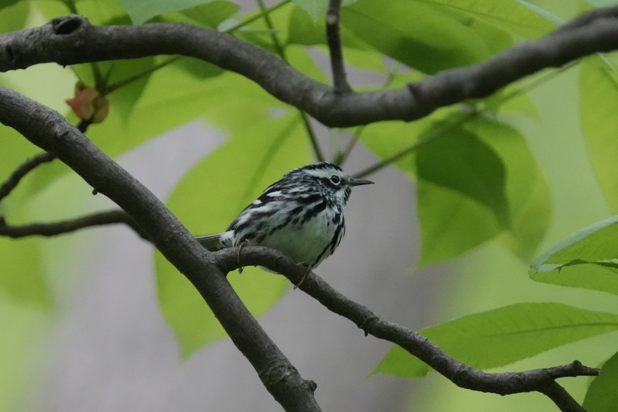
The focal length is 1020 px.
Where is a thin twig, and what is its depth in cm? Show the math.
Pixel: (138, 75)
Opposite edges: (101, 92), (183, 55)
Size in the image = √((183 − 101)² + (92 − 55)²) = 90 px
Actual size ≈ 5.0 cm
Distance from the camera = focal length × actual size / size in the image = 1020 × 5.0 / 90 = 56.7 cm
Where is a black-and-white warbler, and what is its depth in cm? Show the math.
Pixel: (294, 215)
Opposite edges: (209, 250), (371, 183)
Size in the image = √((371 − 209)² + (250 − 183)²) = 175 px
Actual size ≈ 11.4 cm
Distance from the camera = focal length × actual size / size in the image = 1020 × 11.4 / 175 = 66.4 cm
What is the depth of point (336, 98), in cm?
41.7
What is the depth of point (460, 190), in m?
0.585
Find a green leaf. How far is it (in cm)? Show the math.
Pixel: (216, 215)
Opposite edges: (183, 352), (266, 117)
Size in the image = √((266 − 183)² + (352 − 117)²) = 249 px
Actual size ≈ 15.2 cm
Distance from the camera = focal length × actual size / size in the image = 1020 × 15.2 / 249 = 62.3 cm
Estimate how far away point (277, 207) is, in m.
0.662
